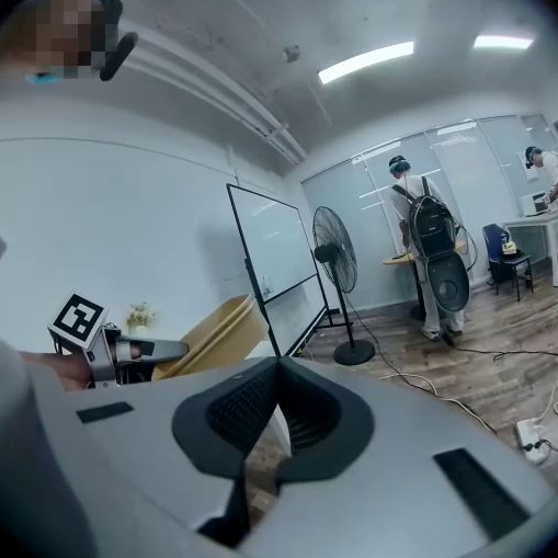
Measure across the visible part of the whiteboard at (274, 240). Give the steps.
True size ≈ 89.4 cm
Edge pixels: (260, 195), (290, 288)
Apparent size = sqrt((290 - 260)^2 + (288 - 195)^2) = 98 px
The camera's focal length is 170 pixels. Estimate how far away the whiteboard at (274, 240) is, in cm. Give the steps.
Distance from the camera = focal length * true size / apparent size = 170 * 89.4 / 98 = 155.1 cm
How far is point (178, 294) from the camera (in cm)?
93.0
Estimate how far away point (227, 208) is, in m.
1.48
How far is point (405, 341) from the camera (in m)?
1.35
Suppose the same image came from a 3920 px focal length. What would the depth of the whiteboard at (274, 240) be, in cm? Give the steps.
Distance from the camera = focal length * true size / apparent size = 3920 * 89.4 / 98 = 3576.0 cm
